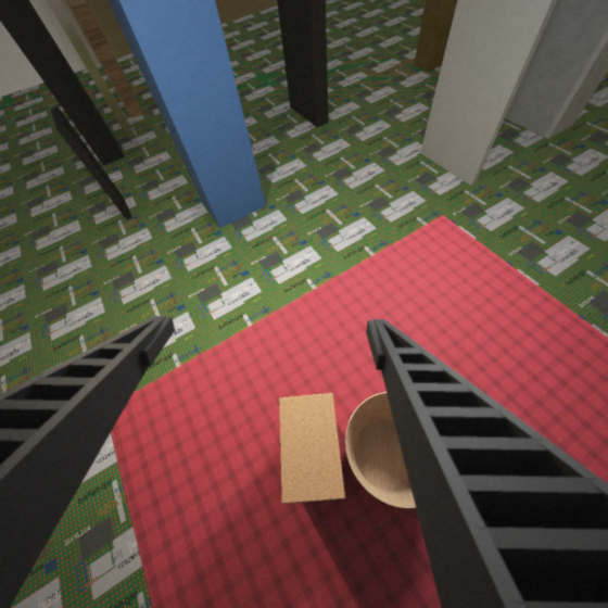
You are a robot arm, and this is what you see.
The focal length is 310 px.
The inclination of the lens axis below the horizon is 58 degrees.
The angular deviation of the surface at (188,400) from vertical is 90 degrees.
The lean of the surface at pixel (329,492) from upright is 90 degrees.
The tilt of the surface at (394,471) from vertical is 90 degrees.
